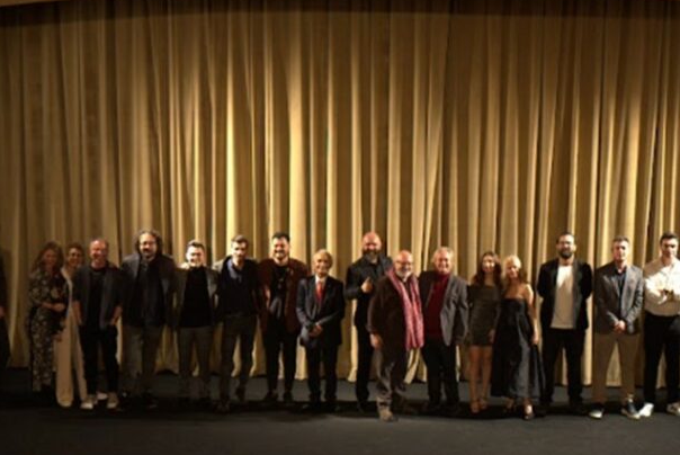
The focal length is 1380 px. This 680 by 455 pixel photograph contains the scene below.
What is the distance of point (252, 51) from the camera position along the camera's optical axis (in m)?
12.7

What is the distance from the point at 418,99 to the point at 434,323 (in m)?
2.40

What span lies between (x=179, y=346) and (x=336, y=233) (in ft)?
6.76

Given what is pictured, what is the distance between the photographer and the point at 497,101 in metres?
12.5

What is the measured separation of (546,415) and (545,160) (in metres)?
2.45

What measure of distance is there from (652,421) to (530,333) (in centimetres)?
126

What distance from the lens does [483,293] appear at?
11.1m

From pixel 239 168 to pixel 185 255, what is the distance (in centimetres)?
96

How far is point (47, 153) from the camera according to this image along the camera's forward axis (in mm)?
13055

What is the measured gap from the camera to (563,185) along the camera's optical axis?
493 inches

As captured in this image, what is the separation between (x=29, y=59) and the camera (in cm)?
1299

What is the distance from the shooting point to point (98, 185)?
13010 millimetres

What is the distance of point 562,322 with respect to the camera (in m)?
11.2

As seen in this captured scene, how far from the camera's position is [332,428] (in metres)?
11.0

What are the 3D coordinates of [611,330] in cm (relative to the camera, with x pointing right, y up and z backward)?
(222, -84, -1117)

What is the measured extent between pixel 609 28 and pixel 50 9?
5128 mm

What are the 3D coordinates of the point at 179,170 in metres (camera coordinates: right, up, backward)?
(-1.49, 0.53, -12.88)

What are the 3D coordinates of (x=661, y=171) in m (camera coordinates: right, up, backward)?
(2.90, 0.50, -12.36)
